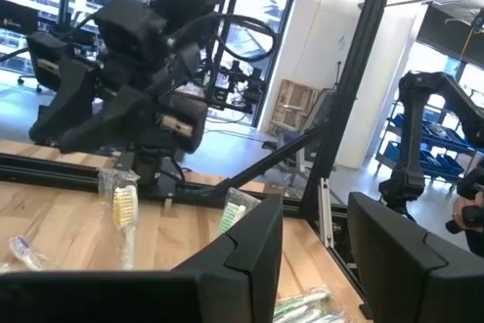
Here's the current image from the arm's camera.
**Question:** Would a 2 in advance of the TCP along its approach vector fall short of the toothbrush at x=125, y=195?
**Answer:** yes

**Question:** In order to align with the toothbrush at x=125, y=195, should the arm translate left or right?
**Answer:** For the toothbrush at x=125, y=195, it's left.

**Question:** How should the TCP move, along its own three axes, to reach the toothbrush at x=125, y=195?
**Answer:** The gripper should go 5.3 in to the left, 2.3 in down and 4.5 in forward.

